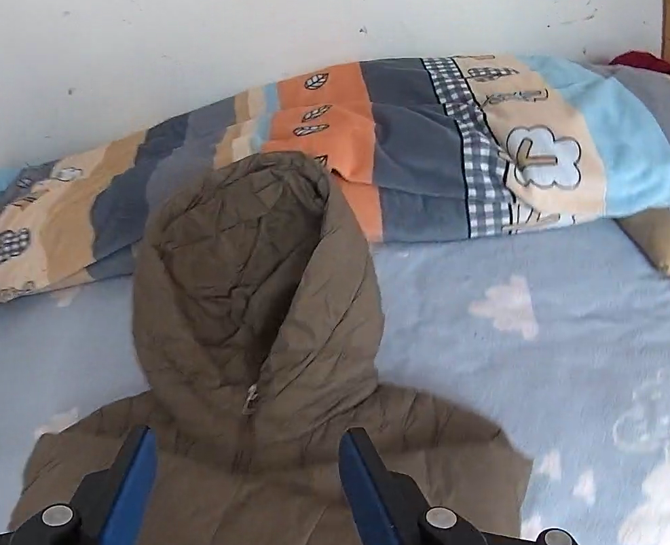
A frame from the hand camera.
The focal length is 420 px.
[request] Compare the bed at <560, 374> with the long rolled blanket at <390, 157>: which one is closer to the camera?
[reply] the bed
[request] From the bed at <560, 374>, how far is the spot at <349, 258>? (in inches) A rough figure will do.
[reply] 10 in
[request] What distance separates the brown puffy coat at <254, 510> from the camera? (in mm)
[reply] 298 mm
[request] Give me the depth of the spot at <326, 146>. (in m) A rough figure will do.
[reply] 0.55 m
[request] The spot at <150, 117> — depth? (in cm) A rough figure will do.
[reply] 91 cm
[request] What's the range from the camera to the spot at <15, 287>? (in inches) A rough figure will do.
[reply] 23 in
